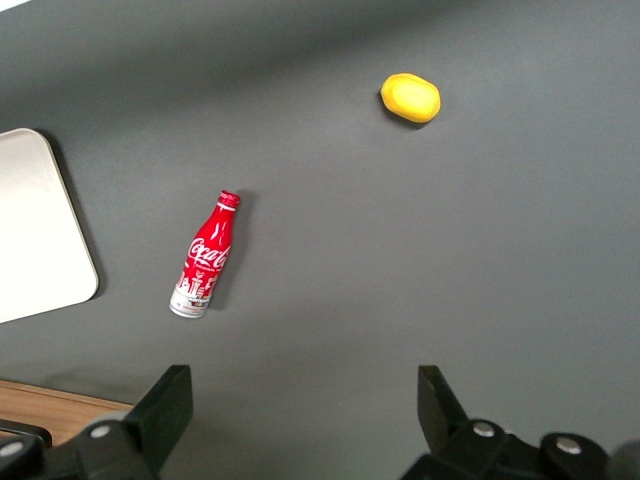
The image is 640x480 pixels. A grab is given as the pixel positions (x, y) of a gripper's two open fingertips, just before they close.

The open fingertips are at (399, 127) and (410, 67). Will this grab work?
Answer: Yes

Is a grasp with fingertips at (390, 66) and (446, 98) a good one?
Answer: No

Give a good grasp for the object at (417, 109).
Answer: [[396, 124], [422, 75]]

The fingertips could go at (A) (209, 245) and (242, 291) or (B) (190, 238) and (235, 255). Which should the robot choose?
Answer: B

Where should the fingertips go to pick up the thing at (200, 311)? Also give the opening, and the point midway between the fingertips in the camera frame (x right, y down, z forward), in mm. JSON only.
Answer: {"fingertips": [[187, 244], [232, 264]], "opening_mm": 73, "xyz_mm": [-170, 20, 573]}

